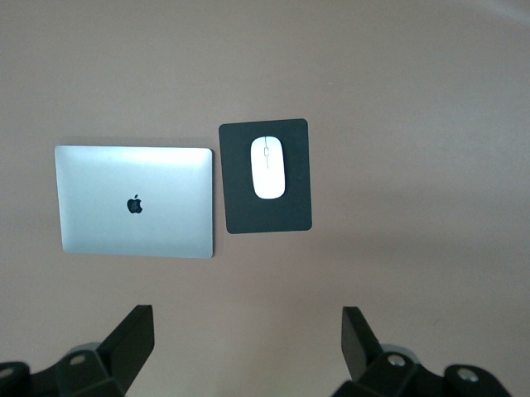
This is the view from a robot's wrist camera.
(1) how far is the white mouse in front of gripper along the direction its pointing
Use a full sentence.
Solution: Measured along the approach axis, the fingertips are short of the white mouse by 0.421 m.
(2) By how much, and which way, is the white mouse off to the side of the gripper? Use a full sentence.
Solution: Seen from the wrist camera, the white mouse is offset from the fingertips by 0.007 m right.
